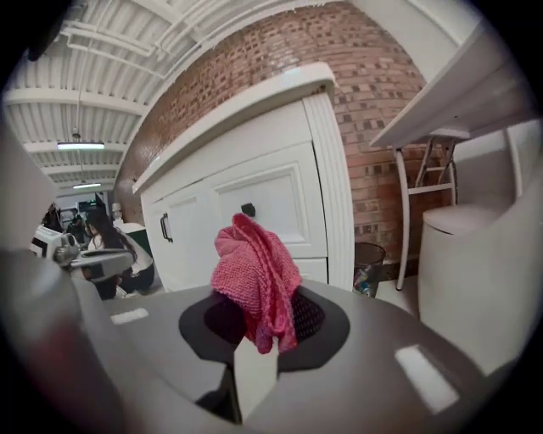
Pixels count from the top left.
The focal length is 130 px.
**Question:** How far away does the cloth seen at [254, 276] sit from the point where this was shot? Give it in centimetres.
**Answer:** About 6.9 cm

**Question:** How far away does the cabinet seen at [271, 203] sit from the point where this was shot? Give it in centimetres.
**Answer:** About 25.8 cm

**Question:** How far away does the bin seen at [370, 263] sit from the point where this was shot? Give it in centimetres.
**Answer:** About 50.8 cm

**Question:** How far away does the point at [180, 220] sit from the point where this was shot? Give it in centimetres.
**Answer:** About 40.1 cm

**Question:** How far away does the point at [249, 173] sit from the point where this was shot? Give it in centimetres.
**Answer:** About 26.2 cm

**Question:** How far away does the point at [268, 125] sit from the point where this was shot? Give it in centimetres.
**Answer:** About 22.7 cm

